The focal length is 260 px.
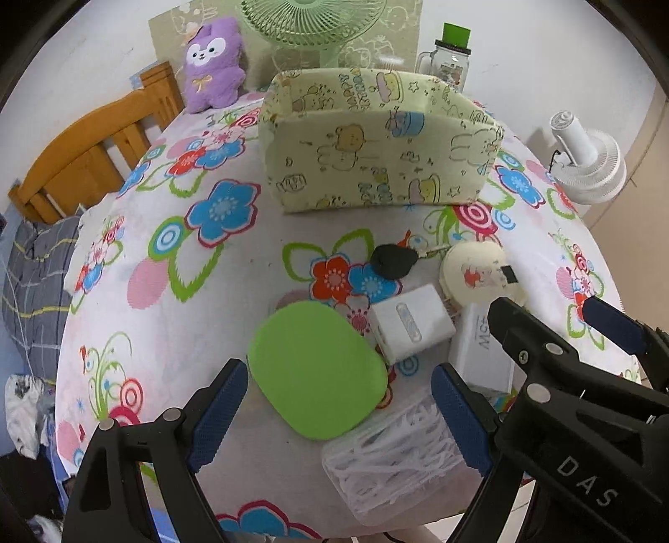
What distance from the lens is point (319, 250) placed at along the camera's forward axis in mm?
208

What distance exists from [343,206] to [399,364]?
0.14 m

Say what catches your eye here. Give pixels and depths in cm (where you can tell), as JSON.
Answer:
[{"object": "white plug adapter", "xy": [412, 328], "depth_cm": 15.1}, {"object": "wooden chair", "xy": [92, 146]}, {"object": "purple plush", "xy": [215, 62]}]

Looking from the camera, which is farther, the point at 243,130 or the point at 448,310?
the point at 243,130

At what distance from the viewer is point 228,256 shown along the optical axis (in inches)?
8.14

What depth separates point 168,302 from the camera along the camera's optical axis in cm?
18.7

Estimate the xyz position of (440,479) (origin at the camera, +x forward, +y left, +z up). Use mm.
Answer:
(127, -69, -125)

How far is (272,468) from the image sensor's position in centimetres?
13.3

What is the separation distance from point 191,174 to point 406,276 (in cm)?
29.0

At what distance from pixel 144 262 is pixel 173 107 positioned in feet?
1.59

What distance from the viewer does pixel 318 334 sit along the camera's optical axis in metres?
0.17

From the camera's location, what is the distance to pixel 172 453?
0.167 ft

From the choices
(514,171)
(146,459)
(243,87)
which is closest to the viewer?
(146,459)

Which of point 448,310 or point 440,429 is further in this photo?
point 448,310

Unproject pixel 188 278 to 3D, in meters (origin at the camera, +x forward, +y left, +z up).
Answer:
(0.197, 0.130, 0.012)

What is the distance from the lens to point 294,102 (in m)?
0.24

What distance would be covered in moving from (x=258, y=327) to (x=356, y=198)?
0.14 m

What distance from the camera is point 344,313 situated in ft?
0.60
